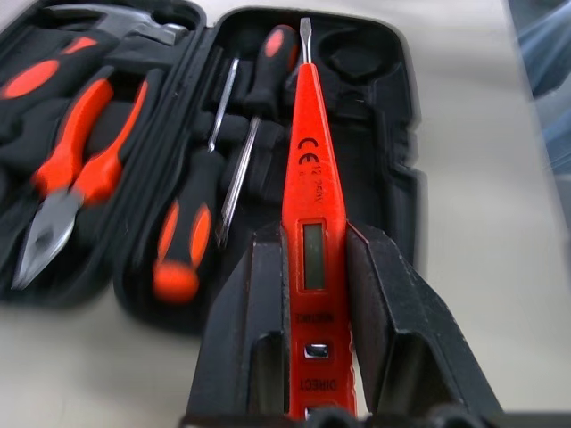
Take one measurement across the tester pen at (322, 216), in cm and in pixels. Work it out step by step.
Physical size ≈ 1.7 cm
Endpoints: (281, 218), (345, 216)
Apparent size = √((345 − 281)² + (218 − 216)²) = 64 px
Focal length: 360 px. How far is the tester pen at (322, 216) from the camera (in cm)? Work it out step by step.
Distance from the camera = focal length × physical size / apparent size = 360 × 1.7 / 64 = 9.6 cm
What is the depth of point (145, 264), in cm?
16.9
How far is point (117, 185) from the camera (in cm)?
18.9
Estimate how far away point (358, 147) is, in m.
0.227
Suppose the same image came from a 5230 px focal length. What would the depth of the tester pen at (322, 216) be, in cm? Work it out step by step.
Distance from the camera = focal length × physical size / apparent size = 5230 × 1.7 / 64 = 138.9 cm
